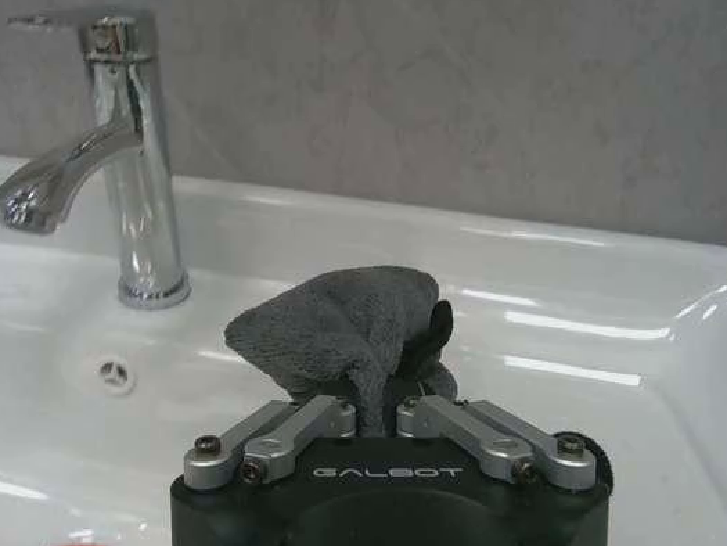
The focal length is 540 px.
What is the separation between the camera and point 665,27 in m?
0.333

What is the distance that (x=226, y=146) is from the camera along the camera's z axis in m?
0.401

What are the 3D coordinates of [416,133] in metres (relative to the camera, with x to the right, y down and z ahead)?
(0.036, -0.098, 0.380)

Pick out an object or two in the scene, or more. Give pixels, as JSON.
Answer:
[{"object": "faucet", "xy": [115, 153]}, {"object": "dark grey towel", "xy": [337, 329]}]

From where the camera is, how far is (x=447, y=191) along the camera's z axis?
399 millimetres

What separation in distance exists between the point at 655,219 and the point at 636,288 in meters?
0.054

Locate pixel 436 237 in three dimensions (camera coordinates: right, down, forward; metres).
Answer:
(0.052, -0.025, 0.390)

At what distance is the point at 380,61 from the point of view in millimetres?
359

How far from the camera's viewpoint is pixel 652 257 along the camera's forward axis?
37.8 cm

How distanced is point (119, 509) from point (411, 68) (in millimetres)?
341

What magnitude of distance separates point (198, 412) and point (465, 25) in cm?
30.1

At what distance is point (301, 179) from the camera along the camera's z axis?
0.407 m

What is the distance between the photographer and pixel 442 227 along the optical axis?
0.388 m

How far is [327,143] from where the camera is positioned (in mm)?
391

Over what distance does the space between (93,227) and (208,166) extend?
3.92 inches
